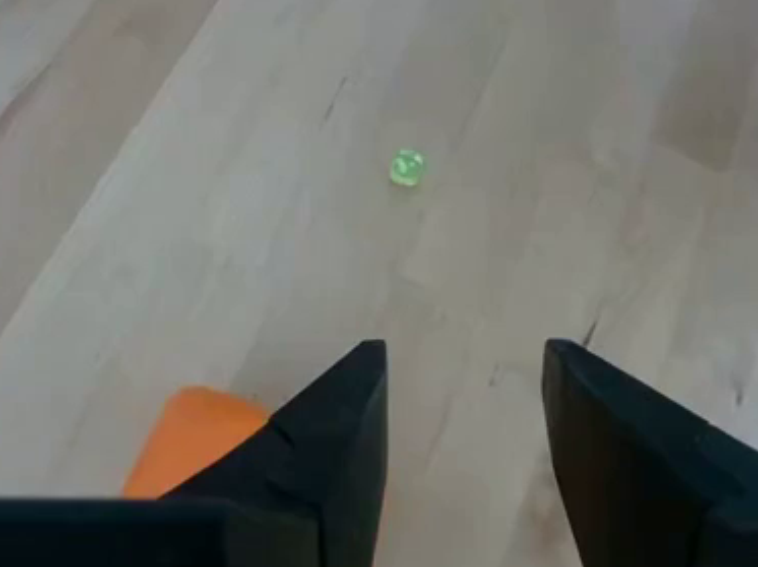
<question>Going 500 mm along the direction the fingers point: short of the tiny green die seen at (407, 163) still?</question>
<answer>No.</answer>
